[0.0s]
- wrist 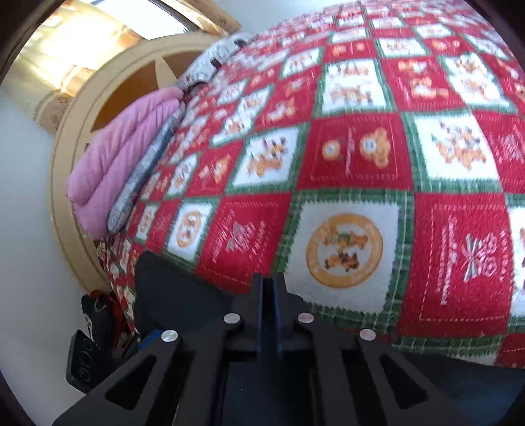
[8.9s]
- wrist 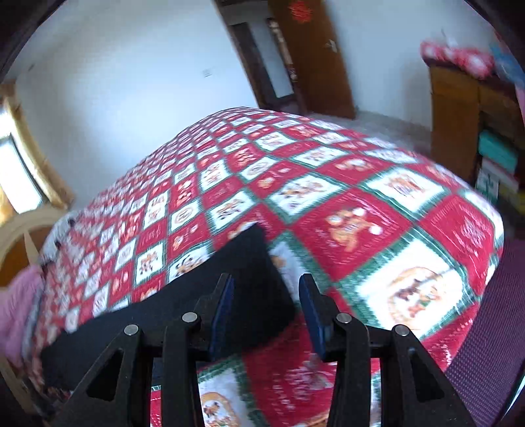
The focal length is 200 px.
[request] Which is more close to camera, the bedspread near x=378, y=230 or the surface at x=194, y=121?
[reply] The bedspread near x=378, y=230
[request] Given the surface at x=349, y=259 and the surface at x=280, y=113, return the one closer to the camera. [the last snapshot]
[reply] The surface at x=349, y=259
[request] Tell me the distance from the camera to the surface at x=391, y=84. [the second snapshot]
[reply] 1.230 metres
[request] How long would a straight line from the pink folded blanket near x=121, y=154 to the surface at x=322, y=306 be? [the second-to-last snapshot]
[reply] 0.632 metres
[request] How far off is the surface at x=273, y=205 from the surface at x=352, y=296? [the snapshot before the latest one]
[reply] 0.102 metres
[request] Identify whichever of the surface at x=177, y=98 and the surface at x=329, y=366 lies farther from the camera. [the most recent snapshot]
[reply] The surface at x=177, y=98
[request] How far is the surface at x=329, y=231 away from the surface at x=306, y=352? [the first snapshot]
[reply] 0.091 metres
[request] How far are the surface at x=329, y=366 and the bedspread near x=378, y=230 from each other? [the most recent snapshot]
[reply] 0.122 metres
